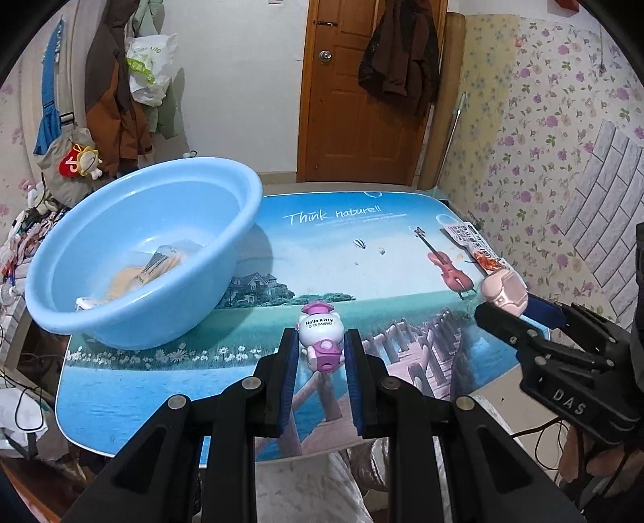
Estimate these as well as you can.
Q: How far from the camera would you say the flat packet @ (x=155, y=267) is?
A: 0.176 m.
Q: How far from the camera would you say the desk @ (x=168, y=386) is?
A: 0.157 m.
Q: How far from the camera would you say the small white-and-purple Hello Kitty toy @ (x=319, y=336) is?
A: 0.116 m.
